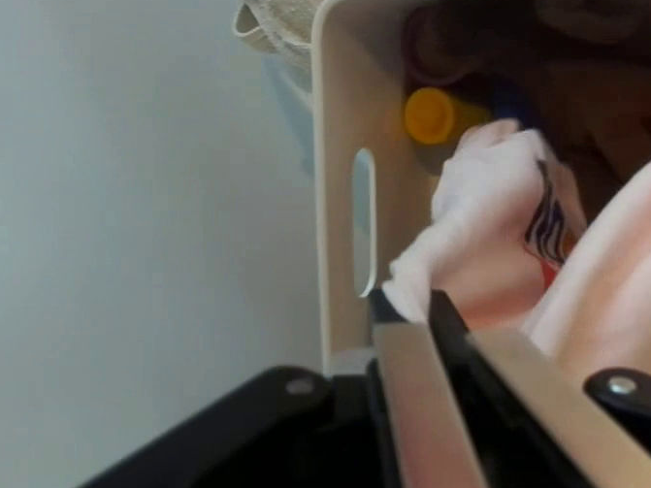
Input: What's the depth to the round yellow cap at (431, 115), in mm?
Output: 469 millimeters
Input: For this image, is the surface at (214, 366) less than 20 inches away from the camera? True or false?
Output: false
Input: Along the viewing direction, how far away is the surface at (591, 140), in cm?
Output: 45.2 centimeters
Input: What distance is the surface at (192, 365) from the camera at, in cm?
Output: 81.6 centimeters
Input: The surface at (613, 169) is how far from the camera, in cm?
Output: 45.1 centimeters
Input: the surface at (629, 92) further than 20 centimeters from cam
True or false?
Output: true
